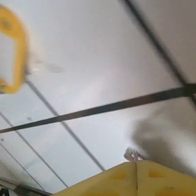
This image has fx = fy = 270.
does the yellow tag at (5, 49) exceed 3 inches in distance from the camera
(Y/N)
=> Y
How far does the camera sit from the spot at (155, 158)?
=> That's 124 millimetres.
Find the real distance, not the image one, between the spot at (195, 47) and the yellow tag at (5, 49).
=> Somewhere around 95 millimetres.
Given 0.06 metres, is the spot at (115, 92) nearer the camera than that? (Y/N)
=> N
